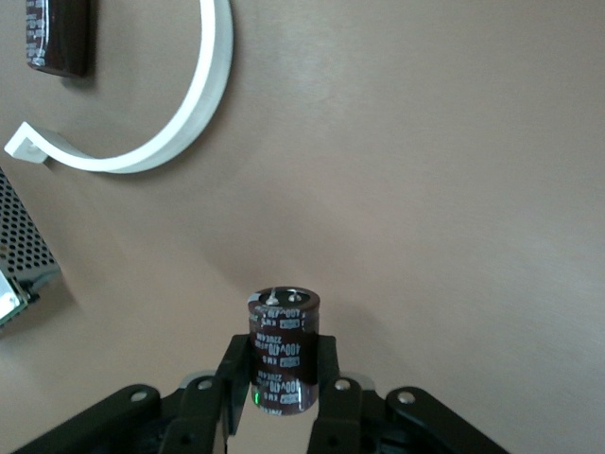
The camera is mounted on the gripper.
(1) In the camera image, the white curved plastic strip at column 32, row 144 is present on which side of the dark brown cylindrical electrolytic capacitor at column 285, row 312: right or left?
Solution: left
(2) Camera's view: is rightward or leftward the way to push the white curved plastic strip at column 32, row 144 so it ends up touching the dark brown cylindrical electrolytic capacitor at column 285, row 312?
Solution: rightward
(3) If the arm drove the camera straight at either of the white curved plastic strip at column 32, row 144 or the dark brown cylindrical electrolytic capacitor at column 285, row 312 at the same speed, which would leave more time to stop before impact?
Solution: the white curved plastic strip
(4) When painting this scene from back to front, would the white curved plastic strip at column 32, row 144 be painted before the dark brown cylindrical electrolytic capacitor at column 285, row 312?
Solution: yes
